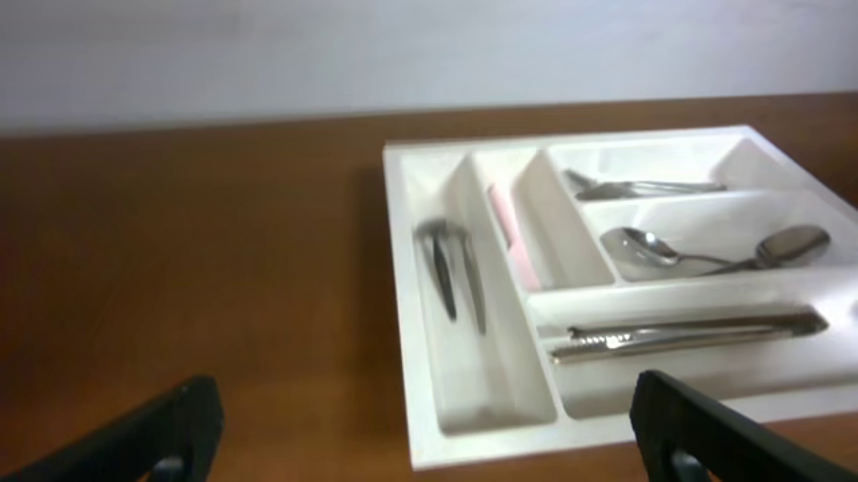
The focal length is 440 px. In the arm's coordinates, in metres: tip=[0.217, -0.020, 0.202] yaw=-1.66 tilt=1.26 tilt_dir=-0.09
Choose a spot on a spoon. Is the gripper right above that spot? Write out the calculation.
Spoon: pixel (650, 248)
Where the gripper would land: below the picture
Error right in the picture ≈ 0.213 m
Error up in the picture ≈ 0.249 m
Picture right, in the arm's axes = (cos(yaw), sin(yaw)) = (cos(-1.66), sin(-1.66)) = (-0.089, -0.996)
Picture up, in the arm's axes = (-sin(yaw), cos(yaw)) = (0.996, -0.089)
Move = error right × picture right + error up × picture up = 0.213 × (-0.089, -0.996) + 0.249 × (0.996, -0.089) = (0.229, -0.234) m
New position = tip + move = (0.217, -0.020) + (0.229, -0.234) = (0.446, -0.254) m
Distance to move = √(0.229² + (-0.234)²) = 0.327 m
Lined up (within 0.02 m)? 0.327 ≥ 0.02, so no
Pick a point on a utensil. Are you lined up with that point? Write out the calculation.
Utensil: pixel (606, 342)
Where the gripper would land: below the picture
Error right in the picture ≈ 0.143 m
Error up in the picture ≈ 0.146 m
Picture right, in the arm's axes = (cos(yaw), sin(yaw)) = (cos(-1.66), sin(-1.66)) = (-0.089, -0.996)
Picture up, in the arm's axes = (-sin(yaw), cos(yaw)) = (0.996, -0.089)
Move = error right × picture right + error up × picture up = 0.143 × (-0.089, -0.996) + 0.146 × (0.996, -0.089) = (0.133, -0.155) m
New position = tip + move = (0.217, -0.020) + (0.133, -0.155) = (0.350, -0.175) m
Distance to move = √(0.133² + (-0.155)²) = 0.204 m
Lined up (within 0.02 m)? 0.204 ≥ 0.02, so no
